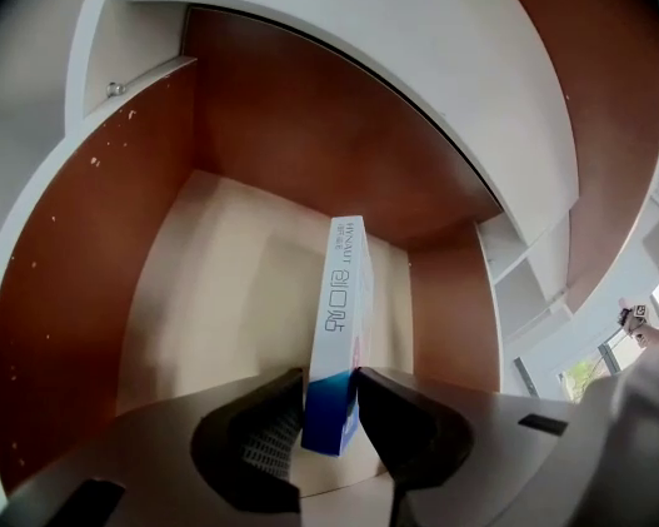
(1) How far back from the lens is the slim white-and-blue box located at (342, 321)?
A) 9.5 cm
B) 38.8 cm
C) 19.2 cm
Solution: A
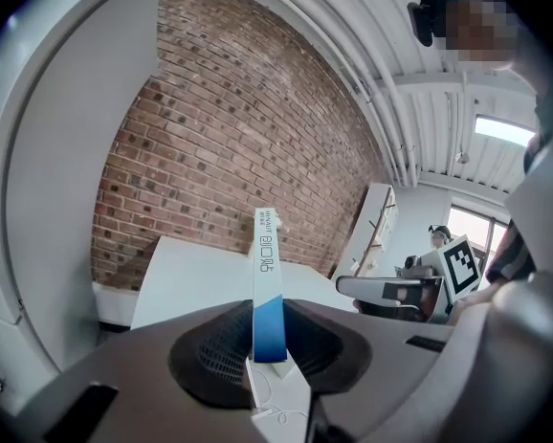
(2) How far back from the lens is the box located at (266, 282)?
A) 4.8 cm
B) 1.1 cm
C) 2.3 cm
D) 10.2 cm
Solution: D
